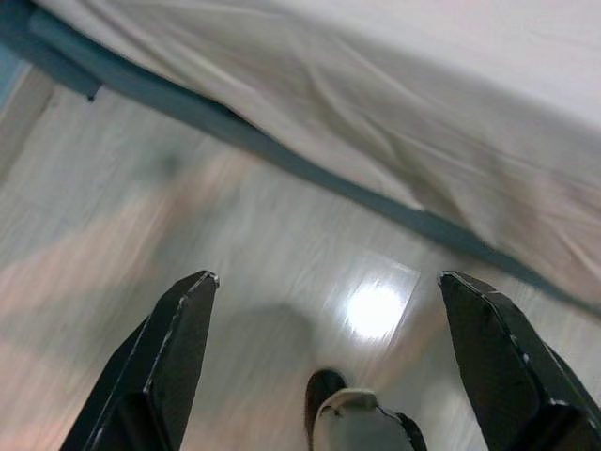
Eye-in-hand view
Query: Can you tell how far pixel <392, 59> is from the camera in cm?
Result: Around 26.1 cm.
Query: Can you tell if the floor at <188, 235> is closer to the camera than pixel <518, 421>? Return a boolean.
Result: false
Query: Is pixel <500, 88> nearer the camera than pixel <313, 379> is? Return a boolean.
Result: true
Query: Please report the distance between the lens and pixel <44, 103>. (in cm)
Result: Estimated at 68.3 cm.
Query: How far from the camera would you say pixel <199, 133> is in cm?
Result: I'd say 68.7 cm.
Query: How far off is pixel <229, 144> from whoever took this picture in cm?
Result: It's 67.9 cm away.
